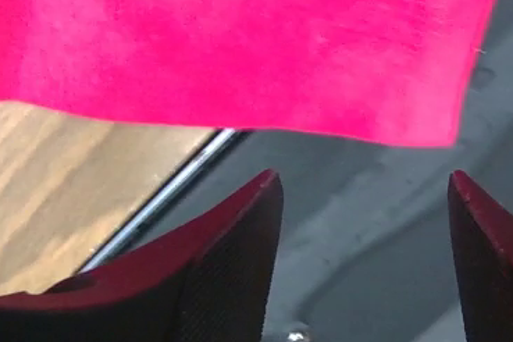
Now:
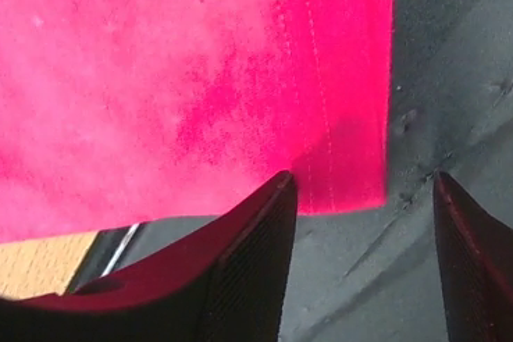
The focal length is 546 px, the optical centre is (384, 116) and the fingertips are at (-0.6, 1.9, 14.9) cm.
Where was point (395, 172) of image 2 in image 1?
[463, 121]
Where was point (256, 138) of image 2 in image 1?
[371, 70]
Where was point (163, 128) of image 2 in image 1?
[307, 44]
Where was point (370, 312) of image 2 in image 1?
[408, 246]
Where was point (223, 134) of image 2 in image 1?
[348, 61]
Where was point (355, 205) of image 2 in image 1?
[431, 141]
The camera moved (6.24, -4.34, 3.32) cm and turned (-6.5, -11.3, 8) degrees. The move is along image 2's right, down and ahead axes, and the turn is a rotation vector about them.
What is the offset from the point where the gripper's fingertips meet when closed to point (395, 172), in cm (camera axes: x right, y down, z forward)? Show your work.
In image 1: (463, 121)
Lens distortion: small
Without the rotation = (463, 121) rotated by (6.5, 11.3, -8) degrees = (574, 38)
Parallax in x = 574 - 395 = 179 px
Pixels from centre = 574 - 384 = 190 px
Depth = (focal length · move right - pixels from centre · move ahead) / parallax = (546 · 6.24 - 190 · 3.32) / 179 = (3407.04 - 630.8) / 179 = 2776.24 / 179 = 15.5 cm
Right of the camera = (x - centre x) · depth / focal length = (395 - 384) · 15.5 / 546 = 0.3 cm
Down from the camera = (y - centre y) · depth / focal length = (172 - 116) · 15.5 / 546 = 1.6 cm
Offset = (right, down, depth) - fingertips = (0.3, 1.6, 15.5) - (-0.6, 1.9, 14.9) = (0.9, -0.3, 0.6) cm
Is that point where the fingertips would close? maybe
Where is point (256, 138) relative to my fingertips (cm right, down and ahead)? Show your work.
In image 1: (371, 70)
Lens distortion: small
Without the rotation = (371, 70) rotated by (6.5, 11.3, -8) degrees = (469, 0)
Parallax in x = 469 - 256 = 213 px
Pixels from centre = 469 - 384 = 85 px
Depth = (focal length · move right - pixels from centre · move ahead) / parallax = (546 · 6.24 - 85 · 3.32) / 213 = (3407.04 - 282.2) / 213 = 3124.84 / 213 = 14.7 cm
Right of the camera = (x - centre x) · depth / focal length = (256 - 384) · 14.7 / 546 = -3.4 cm
Down from the camera = (y - centre y) · depth / focal length = (138 - 116) · 14.7 / 546 = 0.6 cm
Offset = (right, down, depth) - fingertips = (-3.4, 0.6, 14.7) - (-0.6, 1.9, 14.9) = (-2.8, -1.3, -0.2) cm
Is that point where the fingertips would close? maybe
